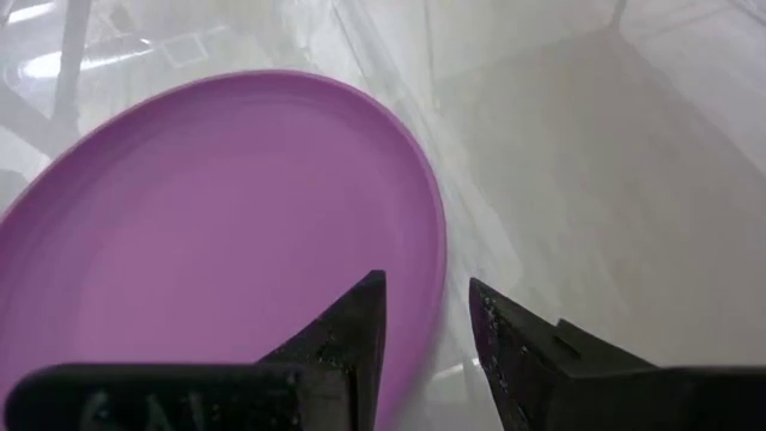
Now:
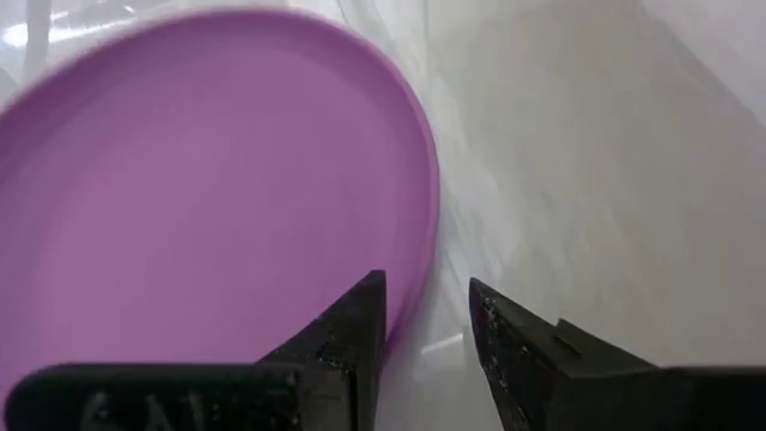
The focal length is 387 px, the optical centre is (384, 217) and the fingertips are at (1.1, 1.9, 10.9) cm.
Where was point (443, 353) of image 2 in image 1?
[450, 384]
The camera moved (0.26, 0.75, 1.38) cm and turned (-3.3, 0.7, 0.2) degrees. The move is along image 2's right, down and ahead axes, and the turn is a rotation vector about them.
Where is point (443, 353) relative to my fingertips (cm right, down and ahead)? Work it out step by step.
In image 1: (450, 384)
Lens distortion: small
Without the rotation = (450, 384) rotated by (3.3, -0.7, -0.2) degrees = (444, 358)
Parallax in y = 358 − 353 = 5 px, too small to triangulate
Depth ≈ 11.5 cm
Right of the camera = (x − centre x) × depth ÷ focal length = (443 − 384) × 11.5 ÷ 387 = 1.8 cm
Down from the camera = (y − centre y) × depth ÷ focal length = (353 − 217) × 11.5 ÷ 387 = 4.0 cm
Offset = (right, down, depth) − fingertips = (1.8, 4.0, 11.5) − (1.1, 1.9, 10.9) = (0.7, 2.1, 0.6) cm
Between the fingers? no
